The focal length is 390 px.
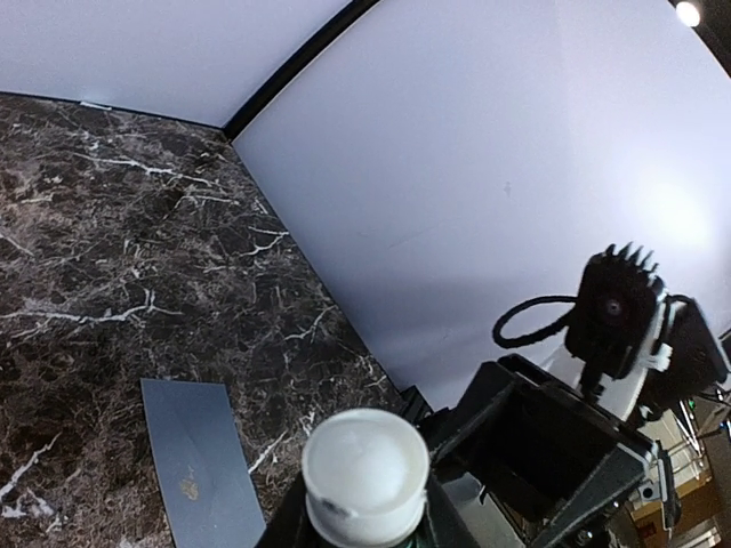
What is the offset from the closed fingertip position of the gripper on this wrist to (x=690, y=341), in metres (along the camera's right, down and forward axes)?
(0.190, -0.016, 0.074)

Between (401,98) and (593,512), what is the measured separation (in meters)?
0.77

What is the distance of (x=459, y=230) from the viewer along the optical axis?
28.78 inches

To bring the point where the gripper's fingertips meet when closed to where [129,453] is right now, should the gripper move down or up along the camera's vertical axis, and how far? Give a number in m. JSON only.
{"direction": "down", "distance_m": 0.109}

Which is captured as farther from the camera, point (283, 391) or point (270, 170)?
point (270, 170)

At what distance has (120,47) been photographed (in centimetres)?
47.1

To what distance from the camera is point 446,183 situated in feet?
2.39

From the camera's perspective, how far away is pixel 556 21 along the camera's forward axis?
1.916ft

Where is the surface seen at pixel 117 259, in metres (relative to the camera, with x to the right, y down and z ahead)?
(-0.283, -0.019, 0.407)

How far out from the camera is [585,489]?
0.12 m

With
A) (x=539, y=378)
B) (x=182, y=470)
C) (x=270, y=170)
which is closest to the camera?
(x=539, y=378)

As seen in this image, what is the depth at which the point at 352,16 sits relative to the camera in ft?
2.38

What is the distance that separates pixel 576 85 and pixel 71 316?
850mm

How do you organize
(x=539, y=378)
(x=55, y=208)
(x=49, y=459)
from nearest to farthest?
(x=539, y=378) → (x=49, y=459) → (x=55, y=208)

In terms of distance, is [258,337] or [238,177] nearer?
[258,337]

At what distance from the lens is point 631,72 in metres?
0.55

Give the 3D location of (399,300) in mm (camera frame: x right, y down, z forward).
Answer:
(88, 52, 797)

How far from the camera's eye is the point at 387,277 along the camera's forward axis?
800 millimetres

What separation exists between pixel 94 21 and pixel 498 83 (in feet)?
2.30

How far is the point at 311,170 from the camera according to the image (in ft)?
2.74

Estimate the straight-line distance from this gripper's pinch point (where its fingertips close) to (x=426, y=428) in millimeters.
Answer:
523

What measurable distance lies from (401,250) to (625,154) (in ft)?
1.59

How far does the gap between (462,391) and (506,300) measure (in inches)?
8.38

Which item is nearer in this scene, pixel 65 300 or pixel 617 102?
pixel 65 300

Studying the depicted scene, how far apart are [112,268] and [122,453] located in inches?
8.37

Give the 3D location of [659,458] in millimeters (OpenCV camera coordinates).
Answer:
(541, 326, 499)

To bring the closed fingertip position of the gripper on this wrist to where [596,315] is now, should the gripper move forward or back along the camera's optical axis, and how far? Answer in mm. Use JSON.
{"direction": "forward", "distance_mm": 50}
